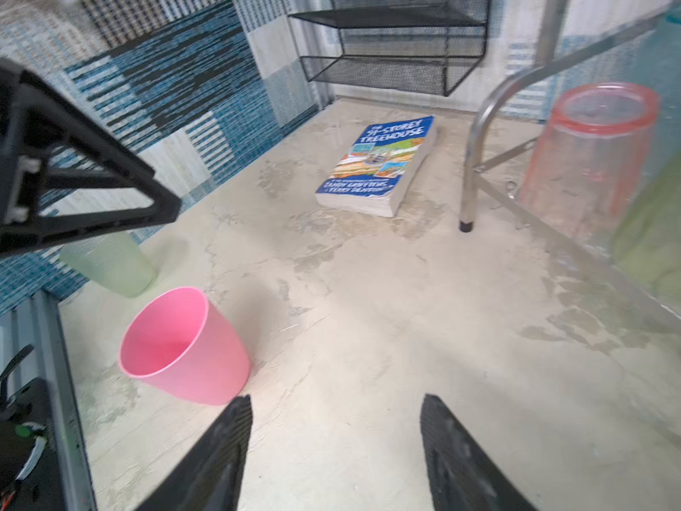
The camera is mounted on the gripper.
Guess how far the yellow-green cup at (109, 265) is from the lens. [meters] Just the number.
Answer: 0.38
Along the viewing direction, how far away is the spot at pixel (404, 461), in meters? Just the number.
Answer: 0.23
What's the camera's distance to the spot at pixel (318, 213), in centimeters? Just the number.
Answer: 45
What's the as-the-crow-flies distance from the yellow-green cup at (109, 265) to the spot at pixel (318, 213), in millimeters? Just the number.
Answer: 297
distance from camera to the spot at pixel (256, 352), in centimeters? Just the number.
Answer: 33
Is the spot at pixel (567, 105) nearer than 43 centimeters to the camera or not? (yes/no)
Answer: yes
